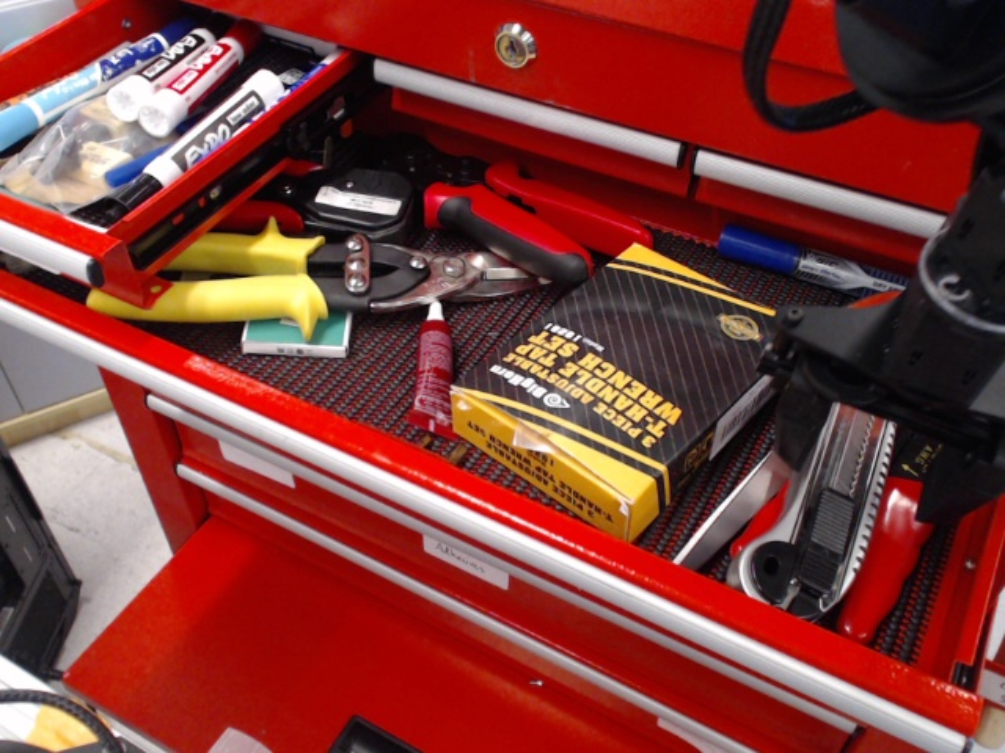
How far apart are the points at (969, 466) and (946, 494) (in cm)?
2.1
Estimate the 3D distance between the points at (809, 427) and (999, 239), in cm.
10.5
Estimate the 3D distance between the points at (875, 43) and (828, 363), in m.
0.168
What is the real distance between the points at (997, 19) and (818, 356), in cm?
18.0
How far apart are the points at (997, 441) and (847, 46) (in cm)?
18.7
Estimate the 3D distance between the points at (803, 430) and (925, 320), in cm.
7.2
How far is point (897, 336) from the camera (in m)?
0.303
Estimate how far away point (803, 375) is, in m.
0.325
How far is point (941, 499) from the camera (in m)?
0.337
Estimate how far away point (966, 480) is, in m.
0.322
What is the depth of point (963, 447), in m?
0.325
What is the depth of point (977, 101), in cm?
16.3
